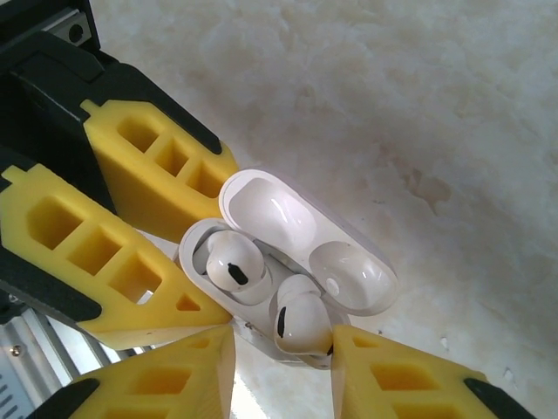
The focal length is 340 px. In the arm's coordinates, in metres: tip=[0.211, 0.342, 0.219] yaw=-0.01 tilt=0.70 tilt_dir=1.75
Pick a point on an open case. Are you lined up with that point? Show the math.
Open case: at (301, 236)
Going straight down, the gripper lands at: (281, 342)
Gap right in the picture ~ 0.006 m
Gap up in the picture ~ 0.028 m
Picture right, in the arm's axes = (cos(yaw), sin(yaw)) = (cos(-0.01), sin(-0.01)) = (1.000, -0.010)
Picture up, in the arm's axes = (-sin(yaw), cos(yaw)) = (0.010, 1.000)
Move = gap right * picture right + gap up * picture up = 0.006 * (1.000, -0.010) + 0.028 * (0.010, 1.000) = (0.006, 0.028) m
New position = tip + move = (0.211, 0.342) + (0.006, 0.028) = (0.217, 0.370) m
Length of the move = sqrt(0.006**2 + 0.028**2) = 0.029 m
Lined up (within 0.02 m)? 0.029 >= 0.02, so no
